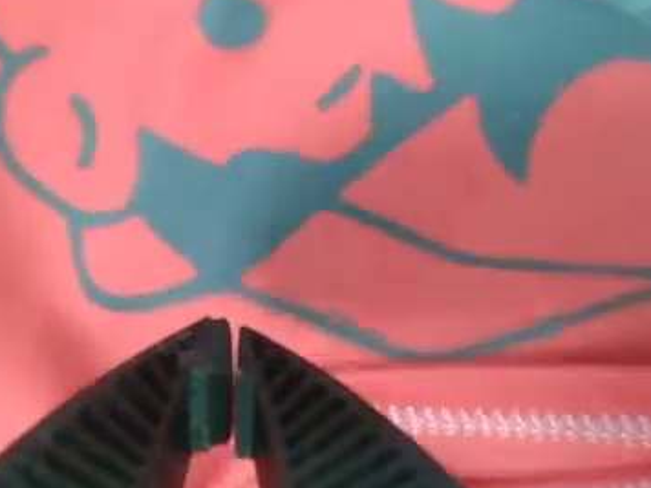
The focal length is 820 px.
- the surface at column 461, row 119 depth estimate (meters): 0.126
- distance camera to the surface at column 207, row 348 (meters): 0.124
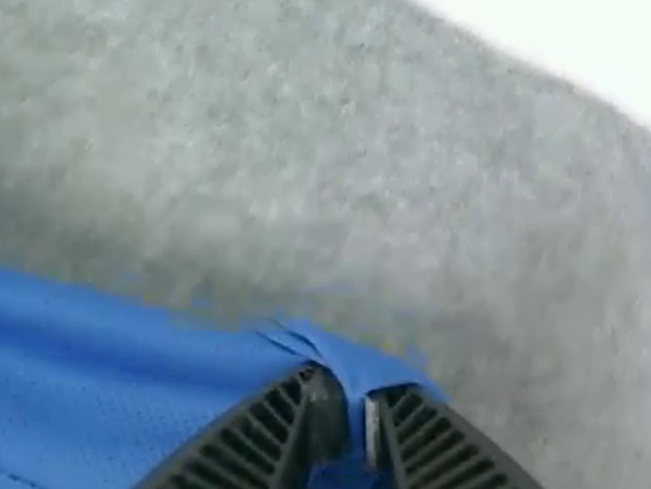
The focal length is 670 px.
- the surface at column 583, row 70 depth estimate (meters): 0.298
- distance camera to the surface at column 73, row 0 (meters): 0.252
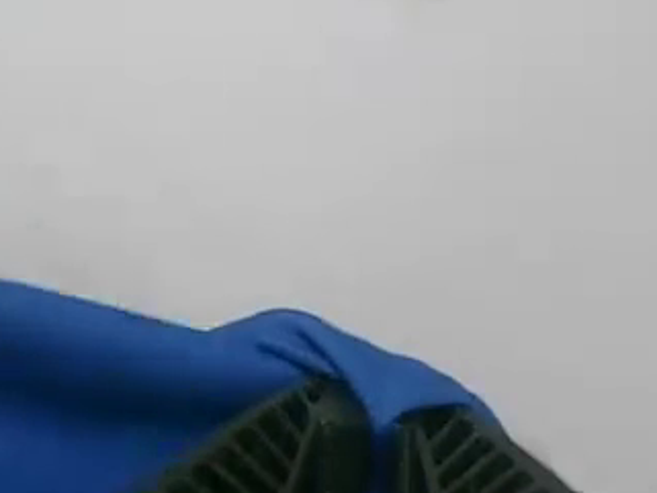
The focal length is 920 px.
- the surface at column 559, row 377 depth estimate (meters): 0.613
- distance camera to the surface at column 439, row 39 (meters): 0.551
